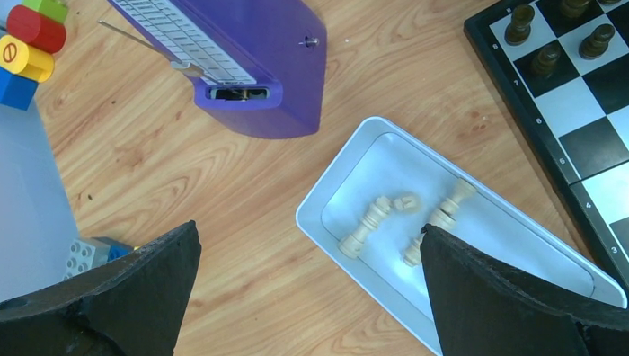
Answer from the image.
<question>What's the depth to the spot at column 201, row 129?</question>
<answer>38.9 cm.</answer>
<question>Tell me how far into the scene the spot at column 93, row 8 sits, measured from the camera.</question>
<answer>46.1 cm.</answer>
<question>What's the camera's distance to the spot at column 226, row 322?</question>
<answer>35.8 cm.</answer>
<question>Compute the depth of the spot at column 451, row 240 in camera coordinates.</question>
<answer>12.1 cm.</answer>
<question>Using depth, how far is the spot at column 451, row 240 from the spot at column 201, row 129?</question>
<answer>31.7 cm.</answer>
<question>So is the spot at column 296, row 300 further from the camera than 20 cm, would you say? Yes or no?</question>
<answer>Yes.</answer>
